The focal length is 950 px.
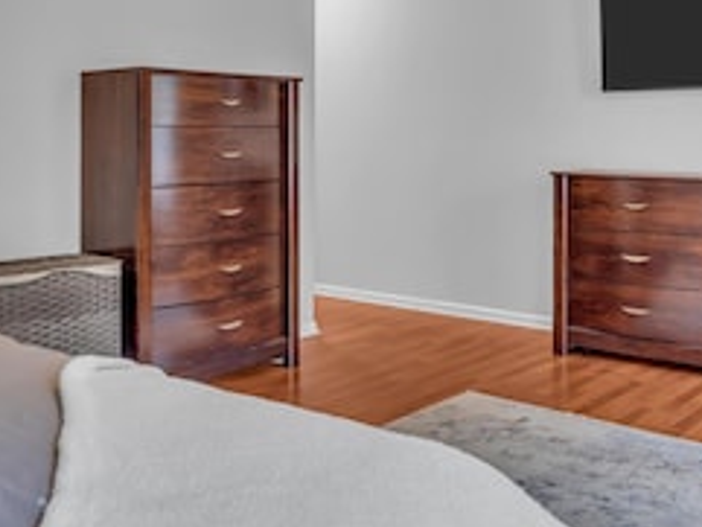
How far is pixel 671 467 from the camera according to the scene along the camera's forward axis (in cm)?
303

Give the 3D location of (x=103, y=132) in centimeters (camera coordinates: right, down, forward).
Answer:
(-95, -51, 361)

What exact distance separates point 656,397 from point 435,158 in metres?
2.08

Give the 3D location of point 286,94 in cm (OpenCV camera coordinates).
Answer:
(-28, -75, 408)

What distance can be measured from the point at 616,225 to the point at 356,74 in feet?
6.87

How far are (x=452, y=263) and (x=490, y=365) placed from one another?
3.92 ft

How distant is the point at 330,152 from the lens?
5.87 meters

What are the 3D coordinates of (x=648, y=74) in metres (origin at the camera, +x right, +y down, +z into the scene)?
(1.44, -0.92, 4.49)

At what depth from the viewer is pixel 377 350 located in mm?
4546

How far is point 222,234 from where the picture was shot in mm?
3857

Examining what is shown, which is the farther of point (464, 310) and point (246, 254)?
point (464, 310)

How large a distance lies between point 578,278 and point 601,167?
0.68m

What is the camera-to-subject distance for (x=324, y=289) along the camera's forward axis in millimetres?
6017

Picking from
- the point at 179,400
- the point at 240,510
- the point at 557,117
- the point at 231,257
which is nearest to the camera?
the point at 240,510

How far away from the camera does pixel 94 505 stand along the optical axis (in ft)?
3.11

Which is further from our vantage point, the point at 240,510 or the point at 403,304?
the point at 403,304

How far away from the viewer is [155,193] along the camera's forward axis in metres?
3.55

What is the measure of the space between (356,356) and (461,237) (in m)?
1.21

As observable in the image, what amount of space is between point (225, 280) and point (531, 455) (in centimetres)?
143

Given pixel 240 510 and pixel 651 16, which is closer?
pixel 240 510

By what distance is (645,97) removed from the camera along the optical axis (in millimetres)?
4584

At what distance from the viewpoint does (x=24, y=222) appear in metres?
3.54

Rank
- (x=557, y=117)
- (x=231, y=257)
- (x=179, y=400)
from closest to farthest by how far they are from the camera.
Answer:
(x=179, y=400) → (x=231, y=257) → (x=557, y=117)
